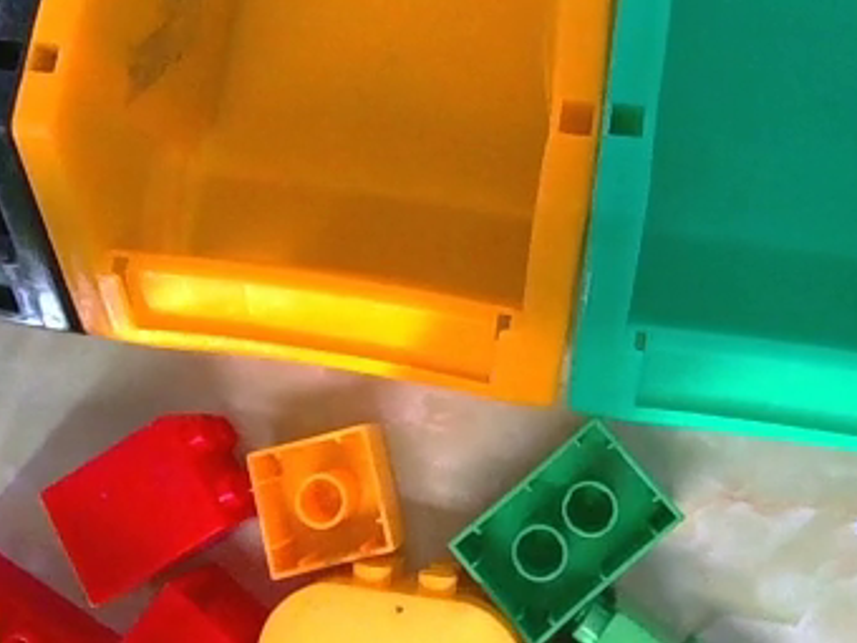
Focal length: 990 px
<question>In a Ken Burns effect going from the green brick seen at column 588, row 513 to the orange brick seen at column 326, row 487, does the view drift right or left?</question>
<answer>left</answer>
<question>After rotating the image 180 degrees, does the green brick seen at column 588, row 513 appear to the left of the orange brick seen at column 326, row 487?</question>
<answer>yes</answer>
